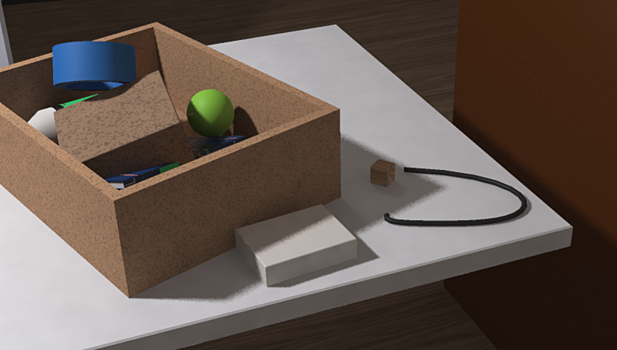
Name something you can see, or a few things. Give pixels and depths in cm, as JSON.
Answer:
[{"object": "box", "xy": [124, 129], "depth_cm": 106.7}]

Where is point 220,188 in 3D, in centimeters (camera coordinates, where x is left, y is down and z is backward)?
(9.5, 1.5, -98.6)

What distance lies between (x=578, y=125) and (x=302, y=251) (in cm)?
65.5

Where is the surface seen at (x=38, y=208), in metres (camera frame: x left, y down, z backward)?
(0.321, 0.040, -1.087)

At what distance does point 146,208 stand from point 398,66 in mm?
2290

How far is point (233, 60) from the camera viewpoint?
47.20 inches

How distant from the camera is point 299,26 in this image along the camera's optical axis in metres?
3.493

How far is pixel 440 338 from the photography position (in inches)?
74.76

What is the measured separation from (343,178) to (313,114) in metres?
0.138

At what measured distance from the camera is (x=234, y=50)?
60.80 inches

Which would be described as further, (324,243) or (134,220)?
(324,243)

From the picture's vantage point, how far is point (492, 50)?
5.397ft

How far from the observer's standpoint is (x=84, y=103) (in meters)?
1.143

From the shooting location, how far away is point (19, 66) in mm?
1201

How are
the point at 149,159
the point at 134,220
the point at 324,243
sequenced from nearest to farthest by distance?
the point at 134,220
the point at 324,243
the point at 149,159

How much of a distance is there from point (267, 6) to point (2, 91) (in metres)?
2.581

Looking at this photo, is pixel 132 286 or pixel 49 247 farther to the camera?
pixel 49 247

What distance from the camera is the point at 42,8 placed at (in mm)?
3759
